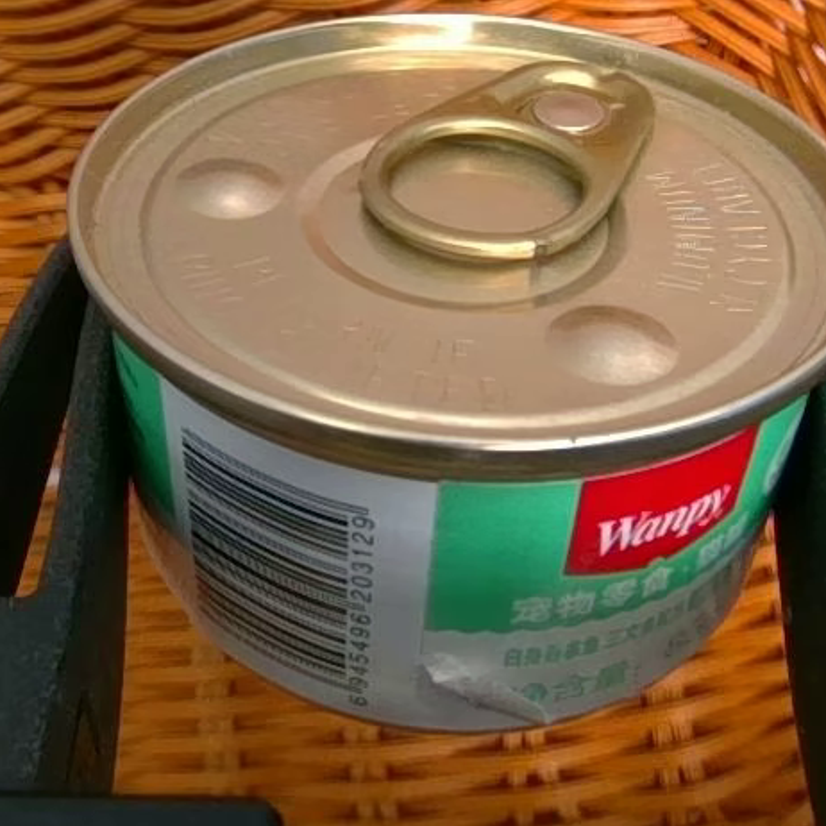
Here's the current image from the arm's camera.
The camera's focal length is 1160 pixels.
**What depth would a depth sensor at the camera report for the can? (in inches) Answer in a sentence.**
The can sits 3.5 in from the camera.

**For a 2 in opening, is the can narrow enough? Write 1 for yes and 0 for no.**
0

